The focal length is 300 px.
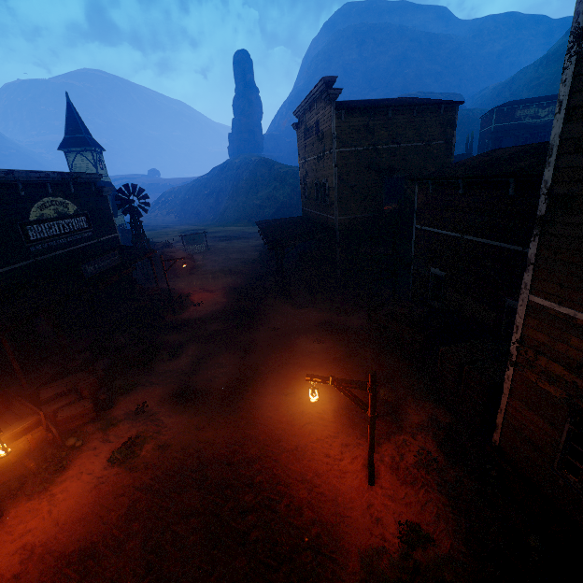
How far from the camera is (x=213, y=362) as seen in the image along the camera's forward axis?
13756 mm

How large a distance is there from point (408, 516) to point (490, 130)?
51366 mm

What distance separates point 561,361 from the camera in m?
5.42

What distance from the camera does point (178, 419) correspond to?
1051cm

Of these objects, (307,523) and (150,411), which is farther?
(150,411)

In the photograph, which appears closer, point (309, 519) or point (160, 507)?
point (309, 519)

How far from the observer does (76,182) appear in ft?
56.0

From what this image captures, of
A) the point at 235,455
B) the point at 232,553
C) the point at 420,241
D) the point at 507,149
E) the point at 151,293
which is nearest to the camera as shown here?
the point at 232,553

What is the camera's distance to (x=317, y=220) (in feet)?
78.2

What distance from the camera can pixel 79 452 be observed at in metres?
9.50

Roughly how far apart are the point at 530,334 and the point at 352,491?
556cm

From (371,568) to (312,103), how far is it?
2357 centimetres

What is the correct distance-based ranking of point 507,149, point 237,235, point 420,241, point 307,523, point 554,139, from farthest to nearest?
point 237,235
point 420,241
point 507,149
point 307,523
point 554,139

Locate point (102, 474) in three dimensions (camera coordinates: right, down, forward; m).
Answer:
(-5.51, 5.31, 8.71)

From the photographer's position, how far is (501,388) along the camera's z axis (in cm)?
852

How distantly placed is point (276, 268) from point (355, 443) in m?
16.8

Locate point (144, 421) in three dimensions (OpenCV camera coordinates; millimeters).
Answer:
(-5204, 4594, 10555)

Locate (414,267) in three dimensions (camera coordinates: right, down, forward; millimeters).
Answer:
(6052, -1183, 14793)

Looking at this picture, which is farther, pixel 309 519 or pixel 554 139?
pixel 309 519

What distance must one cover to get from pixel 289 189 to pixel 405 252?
4512 centimetres

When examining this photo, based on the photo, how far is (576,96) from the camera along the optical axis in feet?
15.0

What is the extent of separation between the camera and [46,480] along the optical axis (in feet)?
28.3

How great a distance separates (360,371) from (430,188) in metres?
8.19
